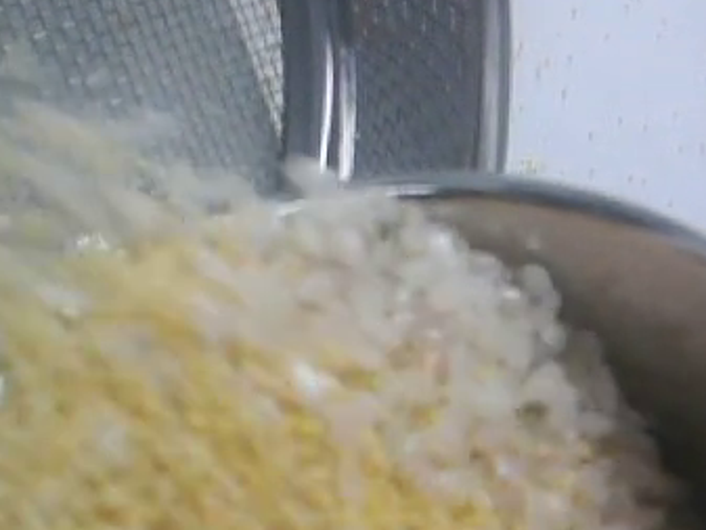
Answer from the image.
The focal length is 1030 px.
Q: checking depth order, the surface at [466, 248] or the surface at [40, 3] nearer the camera?
A: The surface at [466, 248].
Q: Range to the surface at [572, 65]? Round it. Spell it out.
A: Twelve inches.
Q: At what distance from the camera does the surface at [294, 68] appear? Round it. Spell it out.
A: Eight inches.
Q: How far is the surface at [19, 7] to the surface at [635, 137]? Round it. Spell it out.
A: Nine inches.
Q: What is the distance between the camera and the surface at [19, 7]? Round it. Spell it out.
A: Seven inches.
